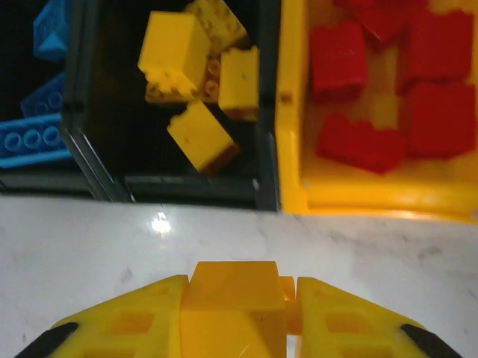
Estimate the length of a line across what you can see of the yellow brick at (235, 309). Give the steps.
True size ≈ 2.8 cm
Opposite edges: (180, 309), (285, 309)
Apparent size = 285 − 180 = 105 px
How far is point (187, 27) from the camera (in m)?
0.18
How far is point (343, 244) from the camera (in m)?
0.20
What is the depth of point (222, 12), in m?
0.22
